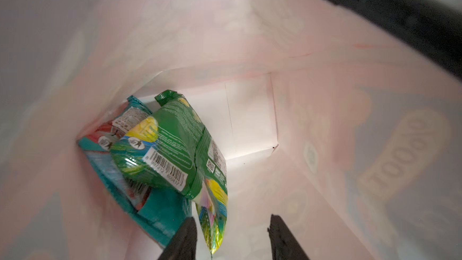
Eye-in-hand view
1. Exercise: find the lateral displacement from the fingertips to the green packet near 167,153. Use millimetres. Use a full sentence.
Measured left/right from the fingertips, the green packet near 167,153 sits 55 mm left.
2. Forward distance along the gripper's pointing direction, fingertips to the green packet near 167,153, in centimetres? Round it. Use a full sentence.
The along-axis distance from the fingertips to the green packet near 167,153 works out to 6 cm.
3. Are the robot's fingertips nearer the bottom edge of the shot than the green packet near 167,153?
Yes.
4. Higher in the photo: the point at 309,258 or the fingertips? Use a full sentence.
The fingertips are higher in the photo.
